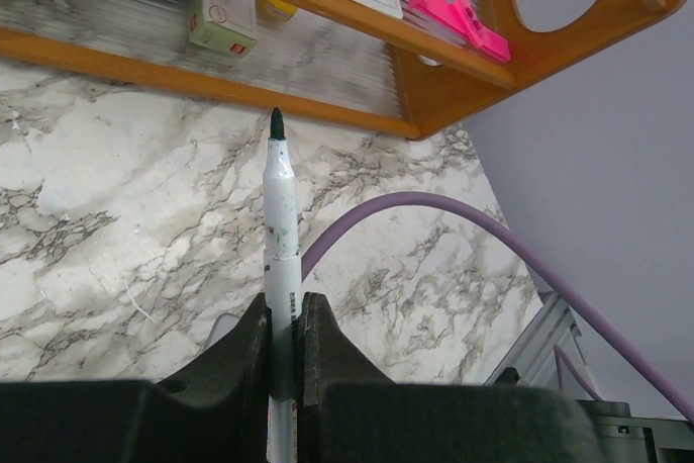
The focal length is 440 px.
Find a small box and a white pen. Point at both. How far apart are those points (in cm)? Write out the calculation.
Small box: at (210, 30), depth: about 39.5 cm
White pen: at (279, 176), depth: about 10.5 cm
Difference across the image: about 19.8 cm
Depth difference = 39.5 - 10.5 = 29.0 cm
Straight-line distance = sqrt(difference across the image^2 + depth difference^2) = sqrt(19.8^2 + 29.0^2) = 35.1 cm
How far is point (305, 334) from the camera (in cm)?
10.5
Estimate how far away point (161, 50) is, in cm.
40.1
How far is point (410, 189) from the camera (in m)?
0.579
